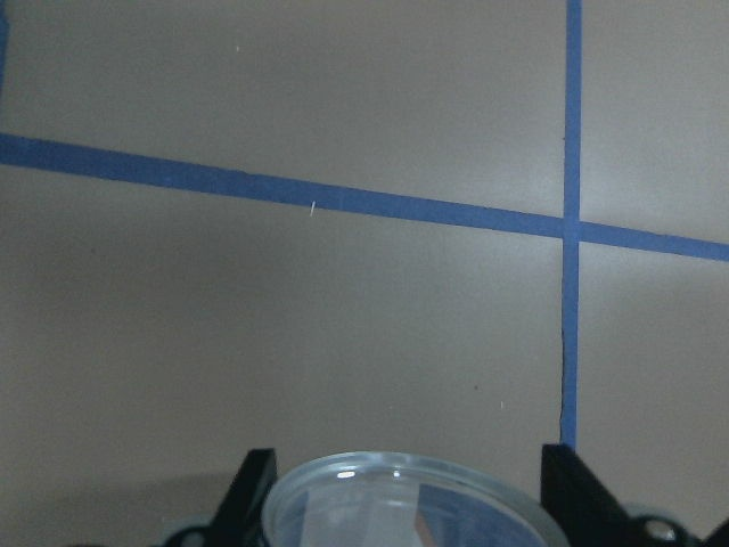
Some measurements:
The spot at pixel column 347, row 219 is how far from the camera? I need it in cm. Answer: ~21.4 centimeters
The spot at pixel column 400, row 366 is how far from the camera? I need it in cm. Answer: ~22.0 centimeters
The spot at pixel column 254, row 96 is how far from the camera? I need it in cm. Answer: ~20.2 centimeters
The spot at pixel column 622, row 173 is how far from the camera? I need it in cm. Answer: ~27.6 centimeters
